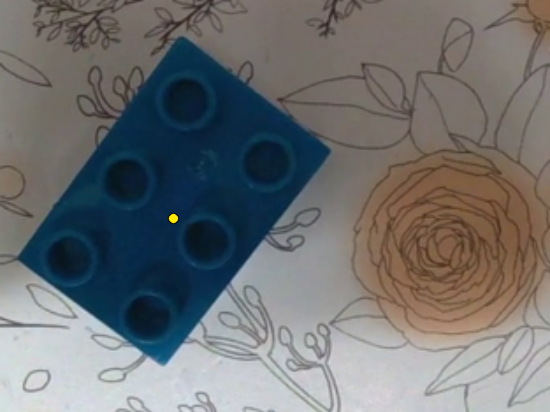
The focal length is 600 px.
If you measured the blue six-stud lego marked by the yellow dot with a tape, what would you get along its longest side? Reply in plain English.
1.8 inches.
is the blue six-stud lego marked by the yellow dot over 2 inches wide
No.
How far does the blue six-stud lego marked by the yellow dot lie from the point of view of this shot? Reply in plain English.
It's roughly 3.9 inches from the lens.
